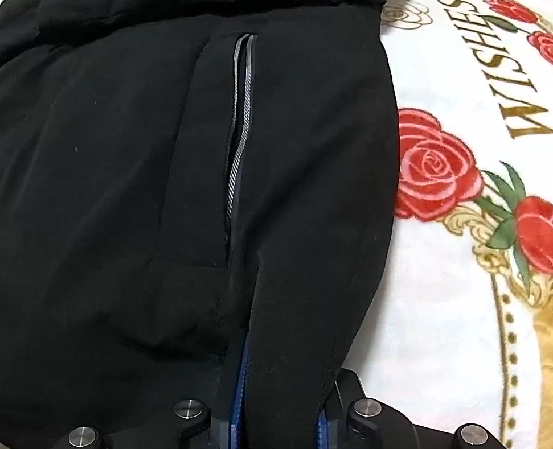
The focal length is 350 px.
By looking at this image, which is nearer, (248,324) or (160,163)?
(248,324)

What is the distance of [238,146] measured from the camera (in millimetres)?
171

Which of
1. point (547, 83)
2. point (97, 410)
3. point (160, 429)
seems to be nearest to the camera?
point (160, 429)

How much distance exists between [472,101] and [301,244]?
0.638 feet

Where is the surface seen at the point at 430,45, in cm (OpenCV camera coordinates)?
(14.2, -17.0, 27.4)

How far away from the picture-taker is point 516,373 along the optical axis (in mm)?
129

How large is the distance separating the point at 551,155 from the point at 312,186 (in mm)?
193

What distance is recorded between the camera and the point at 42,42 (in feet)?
0.992

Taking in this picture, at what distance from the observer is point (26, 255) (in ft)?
0.512

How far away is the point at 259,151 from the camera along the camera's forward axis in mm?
168

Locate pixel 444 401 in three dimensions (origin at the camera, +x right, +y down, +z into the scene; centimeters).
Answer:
(7.5, 7.6, 12.7)

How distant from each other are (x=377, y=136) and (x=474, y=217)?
7.2 cm

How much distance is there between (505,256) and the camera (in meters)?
0.163

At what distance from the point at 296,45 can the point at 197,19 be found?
10.5 cm

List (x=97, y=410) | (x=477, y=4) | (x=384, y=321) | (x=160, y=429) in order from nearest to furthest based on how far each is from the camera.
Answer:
(x=160, y=429) → (x=97, y=410) → (x=384, y=321) → (x=477, y=4)

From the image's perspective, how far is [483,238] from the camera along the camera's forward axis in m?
0.169

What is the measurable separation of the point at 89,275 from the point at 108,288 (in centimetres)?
1.4

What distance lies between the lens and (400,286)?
159mm

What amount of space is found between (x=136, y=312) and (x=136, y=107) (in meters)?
0.128

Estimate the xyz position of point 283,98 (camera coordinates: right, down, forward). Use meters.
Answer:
(0.004, -0.071, 0.187)

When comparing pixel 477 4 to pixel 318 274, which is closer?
pixel 318 274

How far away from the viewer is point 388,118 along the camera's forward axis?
7.22 inches

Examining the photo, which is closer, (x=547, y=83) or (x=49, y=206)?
(x=49, y=206)
